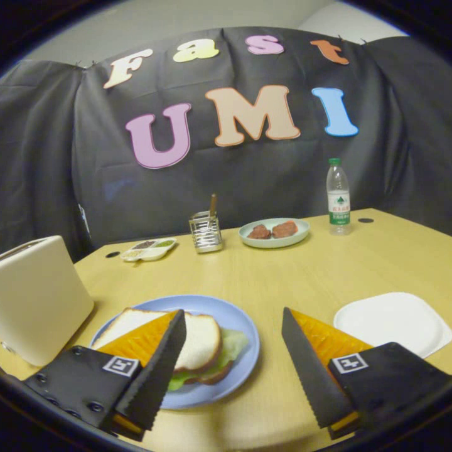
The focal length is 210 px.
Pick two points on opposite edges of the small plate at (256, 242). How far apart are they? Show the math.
Real size ~ 20.7 cm
Edge pixels: (240, 236), (309, 229)
Size in the image = sqrt((309 - 240)**2 + (236 - 229)**2) = 69 px
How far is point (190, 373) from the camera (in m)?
0.15
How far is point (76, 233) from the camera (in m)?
0.78
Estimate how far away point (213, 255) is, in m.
0.53
